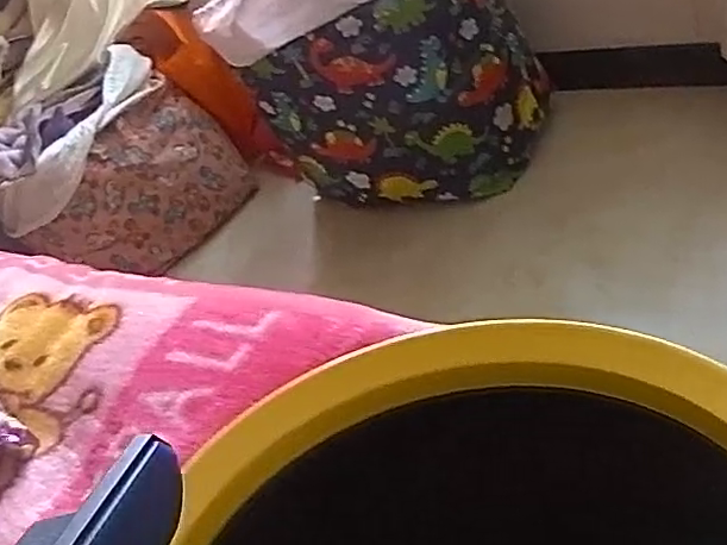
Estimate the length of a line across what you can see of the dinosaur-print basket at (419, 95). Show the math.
Actual size: about 50.4 cm
Opposite edges: (311, 185), (509, 13)
Size in the image = sqrt((509 - 311)^2 + (185 - 13)^2) = 262 px
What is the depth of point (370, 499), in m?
0.30
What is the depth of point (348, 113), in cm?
123.2
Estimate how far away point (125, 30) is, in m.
1.55
